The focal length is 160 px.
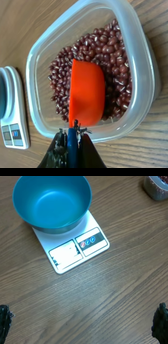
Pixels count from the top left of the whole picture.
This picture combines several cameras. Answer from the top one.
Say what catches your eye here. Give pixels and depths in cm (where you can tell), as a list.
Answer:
- orange-red scoop (87, 91): 13.6 cm
- scale (14, 128): 39.4 cm
- beans (114, 46): 14.8 cm
- clear container (143, 63)

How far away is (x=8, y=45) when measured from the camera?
492 mm

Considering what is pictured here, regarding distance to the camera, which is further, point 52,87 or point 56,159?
point 52,87

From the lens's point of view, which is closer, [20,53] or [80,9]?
[80,9]

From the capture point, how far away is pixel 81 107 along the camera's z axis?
0.133 meters

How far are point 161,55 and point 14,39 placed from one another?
1.378 feet

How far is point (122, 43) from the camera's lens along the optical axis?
5.67 inches

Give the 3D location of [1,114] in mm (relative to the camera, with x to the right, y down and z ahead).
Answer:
(-201, 75, 382)

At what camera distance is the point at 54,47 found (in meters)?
0.194

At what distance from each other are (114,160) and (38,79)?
0.141 meters

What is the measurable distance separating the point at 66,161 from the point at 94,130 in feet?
0.245

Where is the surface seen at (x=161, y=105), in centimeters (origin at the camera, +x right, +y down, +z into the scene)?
(7.5, 2.1, 15.9)

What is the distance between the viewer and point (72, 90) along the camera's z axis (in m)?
0.134

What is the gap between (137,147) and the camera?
0.177 meters

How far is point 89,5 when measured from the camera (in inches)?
5.20

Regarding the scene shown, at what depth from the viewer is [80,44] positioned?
183 millimetres

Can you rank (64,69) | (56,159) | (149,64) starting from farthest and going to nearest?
(64,69), (149,64), (56,159)
